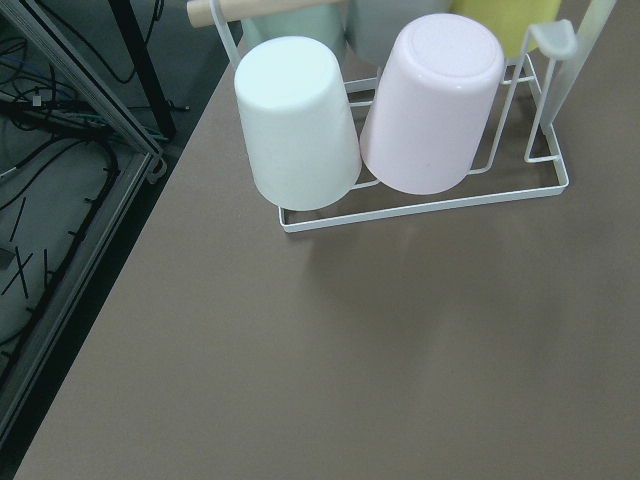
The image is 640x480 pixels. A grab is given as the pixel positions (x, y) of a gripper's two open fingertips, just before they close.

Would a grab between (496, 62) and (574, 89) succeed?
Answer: Yes

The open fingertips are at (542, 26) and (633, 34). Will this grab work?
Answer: No

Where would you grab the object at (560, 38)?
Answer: [[491, 63], [579, 90]]

